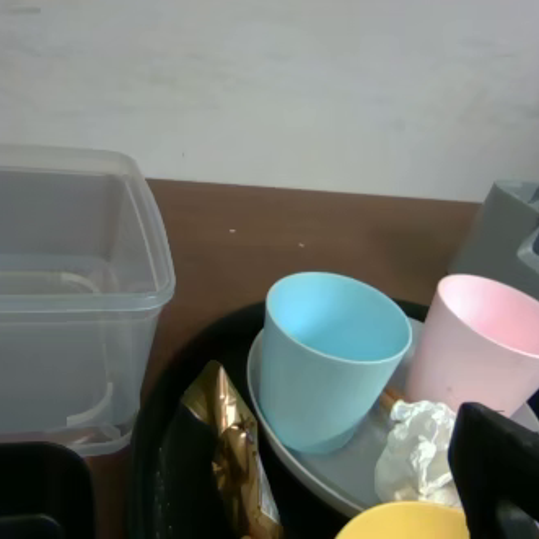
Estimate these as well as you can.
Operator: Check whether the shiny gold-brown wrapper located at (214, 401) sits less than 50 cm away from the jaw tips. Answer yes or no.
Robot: Yes
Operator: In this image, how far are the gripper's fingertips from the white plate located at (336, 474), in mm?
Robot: 244 mm
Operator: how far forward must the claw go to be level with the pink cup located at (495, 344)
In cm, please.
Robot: 16.2 cm
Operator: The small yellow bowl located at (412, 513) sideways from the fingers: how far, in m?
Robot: Right: 0.098 m
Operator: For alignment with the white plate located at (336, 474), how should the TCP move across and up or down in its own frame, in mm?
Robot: Right: 81 mm and down: 179 mm
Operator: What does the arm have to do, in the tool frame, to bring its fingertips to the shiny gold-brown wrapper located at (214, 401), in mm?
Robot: Right: 10 mm, down: 142 mm and forward: 165 mm
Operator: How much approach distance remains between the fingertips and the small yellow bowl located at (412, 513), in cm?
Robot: 8.9 cm
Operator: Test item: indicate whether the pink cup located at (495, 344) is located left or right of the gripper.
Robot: Right
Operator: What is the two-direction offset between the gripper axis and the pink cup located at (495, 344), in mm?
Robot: Right: 162 mm and down: 99 mm
